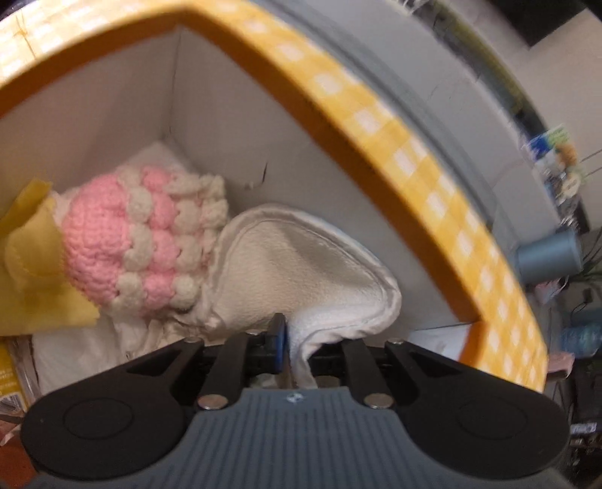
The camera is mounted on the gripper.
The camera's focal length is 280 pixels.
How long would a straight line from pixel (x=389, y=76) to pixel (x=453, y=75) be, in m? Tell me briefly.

0.321 metres or so.

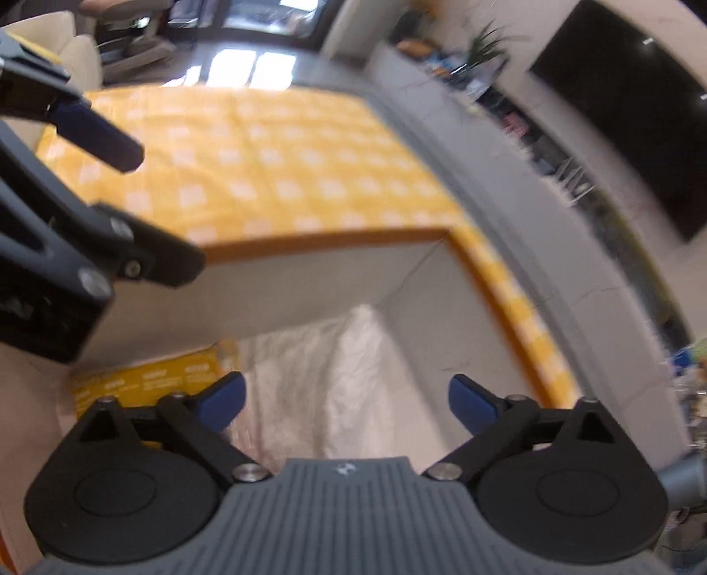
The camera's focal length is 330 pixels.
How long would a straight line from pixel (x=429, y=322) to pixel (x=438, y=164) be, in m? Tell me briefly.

1.511 metres or so.

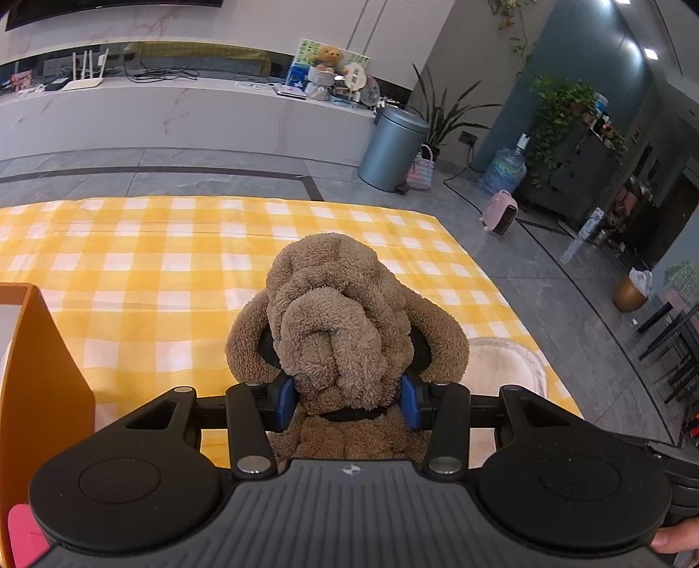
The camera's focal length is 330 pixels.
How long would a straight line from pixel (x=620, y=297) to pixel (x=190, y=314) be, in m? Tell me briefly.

2.577 metres or so.

